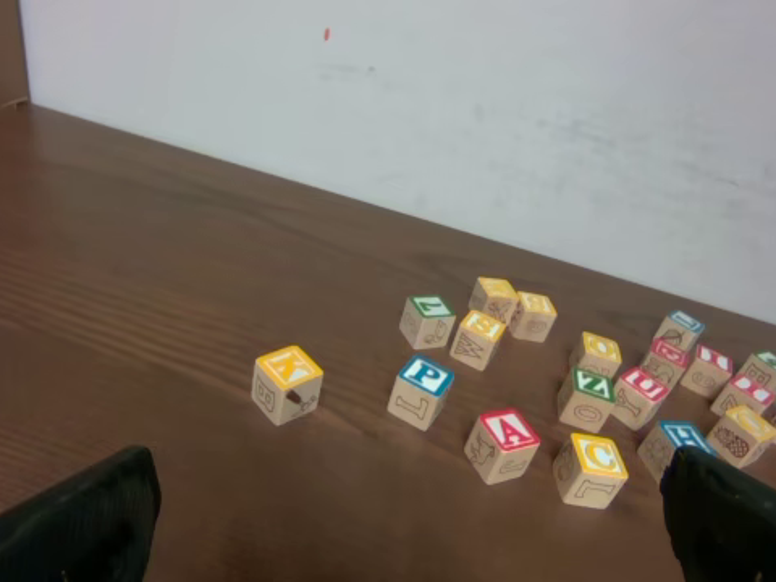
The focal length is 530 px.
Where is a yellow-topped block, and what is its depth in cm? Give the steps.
Pixel: (594, 466)
Edge pixels: (553, 464), (626, 478)
Size in the image = sqrt((626 - 553)^2 + (478 - 464)^2) = 74 px
Physical size ≈ 4.5 cm
Depth = focal length * physical size / size in the image = 530 * 4.5 / 74 = 32.2 cm
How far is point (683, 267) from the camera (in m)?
0.60
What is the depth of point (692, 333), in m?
0.48
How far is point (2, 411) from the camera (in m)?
0.27
